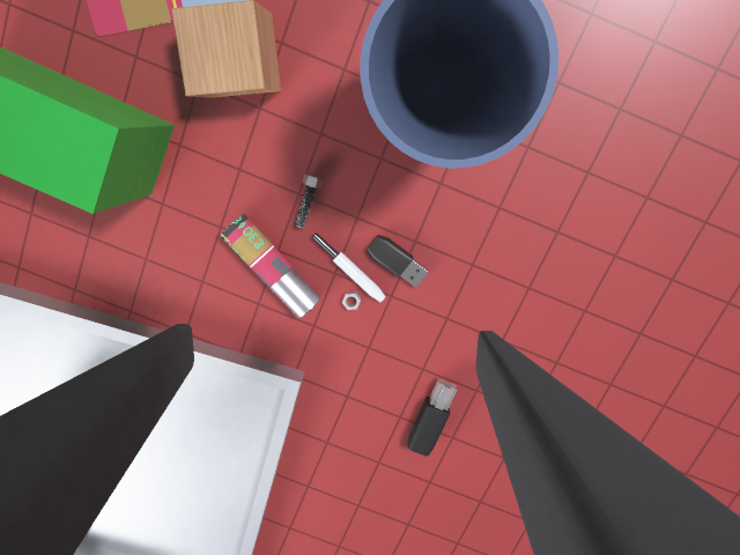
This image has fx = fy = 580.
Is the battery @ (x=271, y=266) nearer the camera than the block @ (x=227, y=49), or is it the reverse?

the block

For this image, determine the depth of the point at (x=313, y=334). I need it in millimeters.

352 millimeters

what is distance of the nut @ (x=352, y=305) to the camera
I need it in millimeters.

343 millimeters

